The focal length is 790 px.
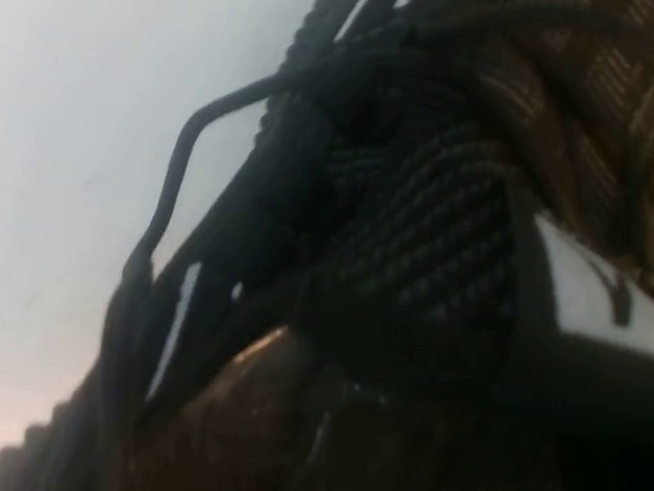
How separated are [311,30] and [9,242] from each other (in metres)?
0.099

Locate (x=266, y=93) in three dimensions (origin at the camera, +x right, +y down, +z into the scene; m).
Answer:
(-0.017, -0.043, 0.225)

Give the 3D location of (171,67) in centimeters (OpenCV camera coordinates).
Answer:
(-4.3, -4.9, 21.6)

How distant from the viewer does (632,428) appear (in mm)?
88

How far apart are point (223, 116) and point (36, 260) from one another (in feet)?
0.210

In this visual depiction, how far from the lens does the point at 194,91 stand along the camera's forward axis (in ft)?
0.718

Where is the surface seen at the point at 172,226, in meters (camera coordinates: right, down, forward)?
(-0.043, -0.005, 0.220)

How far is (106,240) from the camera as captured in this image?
0.215 metres

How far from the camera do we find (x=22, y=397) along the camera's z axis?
21.1 centimetres

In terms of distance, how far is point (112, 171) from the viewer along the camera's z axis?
0.701 feet

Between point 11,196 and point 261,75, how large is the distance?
0.075 meters

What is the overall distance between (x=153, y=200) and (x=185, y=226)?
0.037ft

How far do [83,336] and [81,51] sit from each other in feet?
0.250

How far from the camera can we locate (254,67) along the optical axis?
0.224 meters

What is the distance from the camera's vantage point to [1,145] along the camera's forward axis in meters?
0.204

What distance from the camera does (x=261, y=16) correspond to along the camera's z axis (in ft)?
0.733

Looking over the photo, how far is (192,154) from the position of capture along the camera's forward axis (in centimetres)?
22.0
